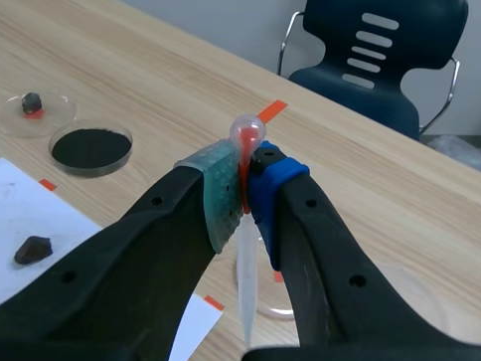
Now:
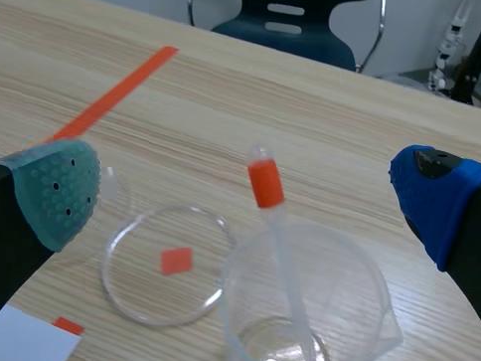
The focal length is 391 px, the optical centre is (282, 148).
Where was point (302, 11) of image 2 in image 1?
[378, 69]
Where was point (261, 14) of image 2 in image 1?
[340, 66]
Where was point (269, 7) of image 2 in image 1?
[349, 61]
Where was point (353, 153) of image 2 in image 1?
[419, 216]
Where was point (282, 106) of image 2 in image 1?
[366, 167]
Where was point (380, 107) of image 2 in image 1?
[444, 181]
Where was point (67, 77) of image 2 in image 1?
[206, 115]
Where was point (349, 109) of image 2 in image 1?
[419, 178]
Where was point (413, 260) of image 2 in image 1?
[458, 310]
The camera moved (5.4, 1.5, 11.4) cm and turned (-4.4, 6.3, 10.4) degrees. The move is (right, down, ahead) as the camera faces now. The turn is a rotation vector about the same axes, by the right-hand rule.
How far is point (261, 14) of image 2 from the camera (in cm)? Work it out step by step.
Match in image 1: (340, 66)
Lens distortion: small
Without the rotation = (340, 66) rotated by (4.4, -6.3, -10.4) degrees = (279, 30)
Shift in x = 279 − 261 = 18 px
Pixels from centre = 279 − 282 = -3 px
Depth = (focal length × move right − pixels from centre × move ahead) / shift = (391 × 5.4 − (-3) × 11.4) / 18 = (2111.4 − (-34.2)) / 18 = 2145.6 / 18 = 119.2 cm
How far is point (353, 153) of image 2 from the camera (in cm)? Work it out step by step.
Match in image 1: (419, 216)
Lens distortion: small
Without the rotation = (419, 216) rotated by (4.4, -6.3, -10.4) degrees = (379, 163)
Shift in x = 379 − 353 = 26 px
Pixels from centre = 379 − 282 = 97 px
Depth = (focal length × move right − pixels from centre × move ahead) / shift = (391 × 5.4 − 97 × 11.4) / 26 = (2111.4 − 1105.8) / 26 = 1005.6 / 26 = 38.7 cm
